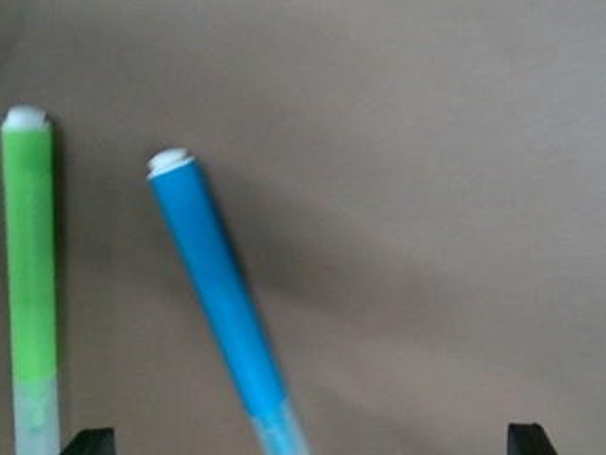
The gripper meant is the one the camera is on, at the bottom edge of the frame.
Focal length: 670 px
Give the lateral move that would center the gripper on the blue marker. 33 mm left.
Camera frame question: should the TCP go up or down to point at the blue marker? Up from the camera's view.
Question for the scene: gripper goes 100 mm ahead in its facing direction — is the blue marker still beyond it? no
